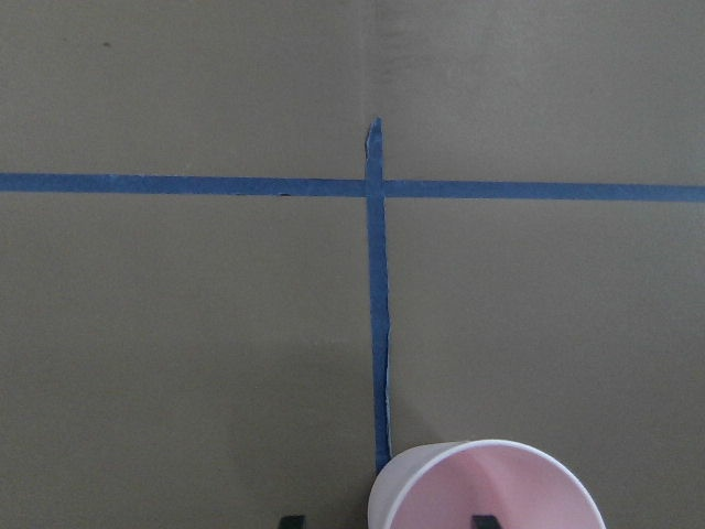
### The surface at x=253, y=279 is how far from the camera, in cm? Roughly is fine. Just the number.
26

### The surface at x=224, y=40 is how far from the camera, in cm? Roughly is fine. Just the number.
29

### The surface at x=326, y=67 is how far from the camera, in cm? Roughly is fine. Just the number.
29

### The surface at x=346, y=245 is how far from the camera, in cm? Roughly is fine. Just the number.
27

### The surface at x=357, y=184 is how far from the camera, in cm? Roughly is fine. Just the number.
28

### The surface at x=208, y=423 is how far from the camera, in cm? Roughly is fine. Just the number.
24

